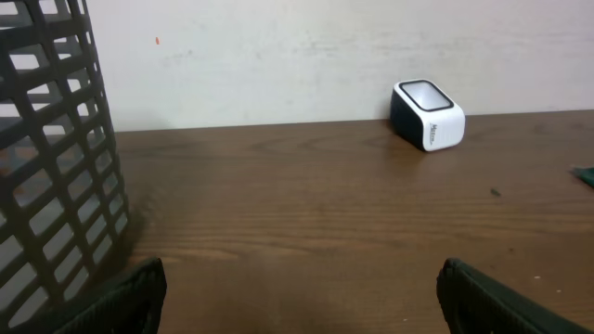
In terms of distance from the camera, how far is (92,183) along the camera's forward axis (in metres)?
0.244

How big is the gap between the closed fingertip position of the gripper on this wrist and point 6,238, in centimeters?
17.9

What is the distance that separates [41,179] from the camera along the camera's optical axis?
0.649 ft

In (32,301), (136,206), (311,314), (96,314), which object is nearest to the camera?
(96,314)

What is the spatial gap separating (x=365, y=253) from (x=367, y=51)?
0.400 m

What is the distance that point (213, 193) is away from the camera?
0.425 metres

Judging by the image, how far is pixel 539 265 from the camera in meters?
0.298

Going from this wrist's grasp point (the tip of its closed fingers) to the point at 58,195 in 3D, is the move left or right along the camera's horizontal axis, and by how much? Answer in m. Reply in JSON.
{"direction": "left", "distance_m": 0.166}

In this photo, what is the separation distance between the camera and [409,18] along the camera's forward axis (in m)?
0.540

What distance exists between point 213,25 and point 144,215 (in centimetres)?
34.5

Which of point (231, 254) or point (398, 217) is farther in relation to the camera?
point (398, 217)

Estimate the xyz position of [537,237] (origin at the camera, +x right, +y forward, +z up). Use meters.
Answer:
(0.264, 0.330, -0.078)

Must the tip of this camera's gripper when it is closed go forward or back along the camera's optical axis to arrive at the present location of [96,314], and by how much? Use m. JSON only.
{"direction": "back", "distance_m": 0.029}

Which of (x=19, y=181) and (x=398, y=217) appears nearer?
(x=19, y=181)

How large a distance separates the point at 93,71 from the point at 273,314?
0.832 ft

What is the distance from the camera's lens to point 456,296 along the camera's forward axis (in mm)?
83

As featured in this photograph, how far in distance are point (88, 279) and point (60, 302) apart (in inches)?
1.22

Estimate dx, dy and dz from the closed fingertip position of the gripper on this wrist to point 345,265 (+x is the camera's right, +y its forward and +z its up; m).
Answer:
(0.048, 0.212, -0.066)

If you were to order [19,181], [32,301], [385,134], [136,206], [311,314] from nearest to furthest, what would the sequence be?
[19,181]
[32,301]
[311,314]
[136,206]
[385,134]

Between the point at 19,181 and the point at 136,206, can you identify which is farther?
the point at 136,206

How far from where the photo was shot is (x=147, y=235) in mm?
354

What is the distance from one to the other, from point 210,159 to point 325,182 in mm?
205

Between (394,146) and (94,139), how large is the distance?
44.2 cm

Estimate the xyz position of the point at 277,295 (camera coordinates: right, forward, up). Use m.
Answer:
(-0.021, 0.280, -0.119)

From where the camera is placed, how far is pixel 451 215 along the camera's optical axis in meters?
0.368

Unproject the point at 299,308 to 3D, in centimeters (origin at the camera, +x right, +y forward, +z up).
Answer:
(0.0, 26.8, -12.5)

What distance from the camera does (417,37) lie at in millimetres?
558
